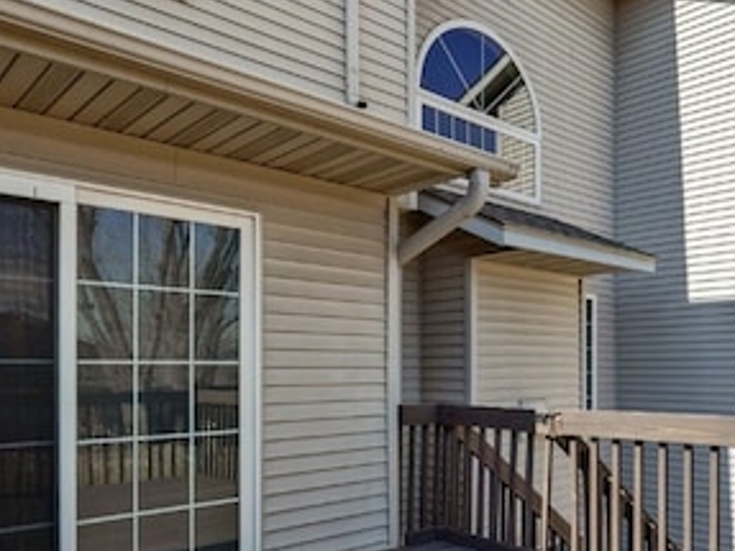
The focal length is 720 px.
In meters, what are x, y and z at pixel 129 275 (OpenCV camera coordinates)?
(-1.14, 0.02, 3.61)

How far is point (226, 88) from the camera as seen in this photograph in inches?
125

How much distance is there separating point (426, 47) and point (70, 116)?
3930mm

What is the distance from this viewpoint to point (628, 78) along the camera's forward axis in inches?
353

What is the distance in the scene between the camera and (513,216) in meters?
5.86

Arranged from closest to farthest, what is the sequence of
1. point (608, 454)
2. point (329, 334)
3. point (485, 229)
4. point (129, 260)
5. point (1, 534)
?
point (1, 534), point (129, 260), point (329, 334), point (485, 229), point (608, 454)

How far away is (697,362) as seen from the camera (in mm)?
7851

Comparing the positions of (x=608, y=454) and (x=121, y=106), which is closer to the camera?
(x=121, y=106)

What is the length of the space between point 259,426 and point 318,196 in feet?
4.71

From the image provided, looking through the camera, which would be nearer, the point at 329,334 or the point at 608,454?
the point at 329,334

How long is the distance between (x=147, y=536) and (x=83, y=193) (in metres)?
1.66

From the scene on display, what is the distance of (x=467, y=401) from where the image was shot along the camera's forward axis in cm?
587

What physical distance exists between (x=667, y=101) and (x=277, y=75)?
581 cm

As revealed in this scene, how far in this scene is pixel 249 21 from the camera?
14.7 feet

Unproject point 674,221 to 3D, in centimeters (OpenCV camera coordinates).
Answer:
(362, -61, 832)

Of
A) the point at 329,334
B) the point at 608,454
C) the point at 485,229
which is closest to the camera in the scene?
the point at 329,334

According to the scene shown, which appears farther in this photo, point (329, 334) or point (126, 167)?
point (329, 334)

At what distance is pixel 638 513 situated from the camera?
330 centimetres

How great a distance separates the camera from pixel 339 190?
4.58 meters

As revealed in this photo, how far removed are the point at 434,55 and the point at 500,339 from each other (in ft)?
8.70

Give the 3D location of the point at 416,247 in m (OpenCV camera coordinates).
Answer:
(0.34, -0.16, 4.81)

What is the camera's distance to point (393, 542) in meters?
4.50

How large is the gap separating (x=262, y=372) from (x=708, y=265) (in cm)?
599
